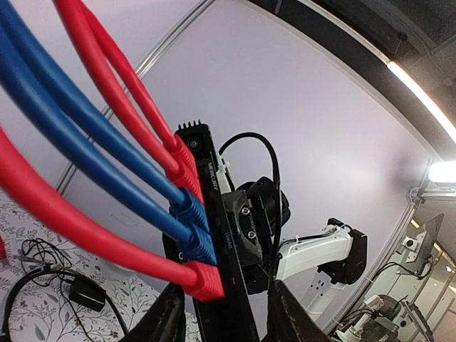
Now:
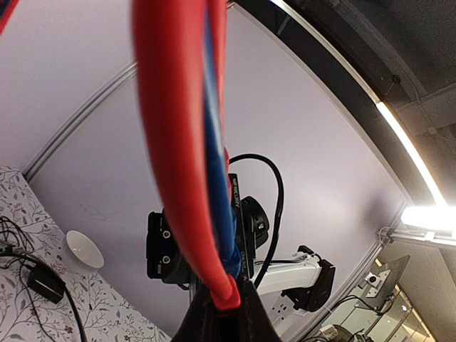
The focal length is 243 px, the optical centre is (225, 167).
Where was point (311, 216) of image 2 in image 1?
[338, 187]
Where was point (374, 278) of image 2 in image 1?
[411, 241]
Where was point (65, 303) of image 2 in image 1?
[108, 310]
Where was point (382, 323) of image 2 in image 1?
[429, 286]
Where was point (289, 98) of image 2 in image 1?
[296, 74]
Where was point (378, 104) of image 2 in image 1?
[389, 64]
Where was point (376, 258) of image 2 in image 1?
[411, 220]
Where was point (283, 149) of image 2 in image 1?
[300, 126]
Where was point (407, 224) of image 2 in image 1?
[435, 181]
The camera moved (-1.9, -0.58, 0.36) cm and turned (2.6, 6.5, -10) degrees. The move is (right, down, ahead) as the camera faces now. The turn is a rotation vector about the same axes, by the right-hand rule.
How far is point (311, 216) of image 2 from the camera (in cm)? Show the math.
Same point in image 1: (338, 187)
Lens distortion: too large to triangulate
Estimated depth ≈ 74.6 cm
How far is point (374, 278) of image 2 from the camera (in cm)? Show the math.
Same point in image 1: (411, 241)
Lens distortion: too large to triangulate
Estimated depth ≈ 70.5 cm
